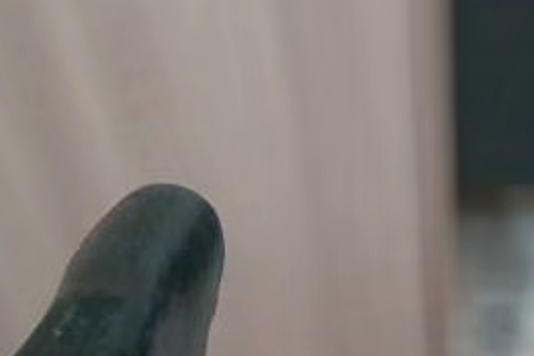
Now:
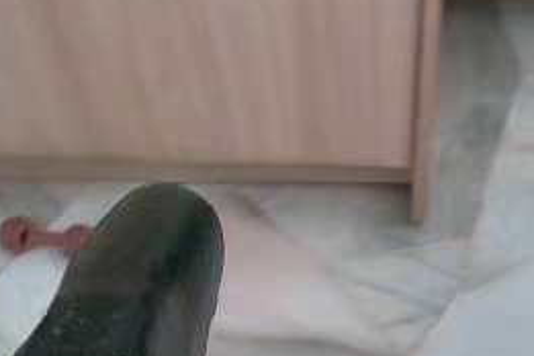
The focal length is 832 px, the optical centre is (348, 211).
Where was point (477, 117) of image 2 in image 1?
[494, 317]
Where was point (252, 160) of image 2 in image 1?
out of view
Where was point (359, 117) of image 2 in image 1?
[381, 333]
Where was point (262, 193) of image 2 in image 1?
out of view
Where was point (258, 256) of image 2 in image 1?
out of view
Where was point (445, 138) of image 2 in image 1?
[465, 340]
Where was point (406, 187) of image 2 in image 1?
out of view
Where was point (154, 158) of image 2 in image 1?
out of view
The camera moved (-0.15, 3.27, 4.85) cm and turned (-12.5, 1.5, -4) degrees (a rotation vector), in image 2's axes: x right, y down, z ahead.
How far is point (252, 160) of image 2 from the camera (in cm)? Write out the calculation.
Match in image 1: out of view, so can't triangulate
Estimated depth: about 89.2 cm
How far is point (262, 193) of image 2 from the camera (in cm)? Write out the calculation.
Match in image 1: out of view, so can't triangulate
Estimated depth: about 98.7 cm
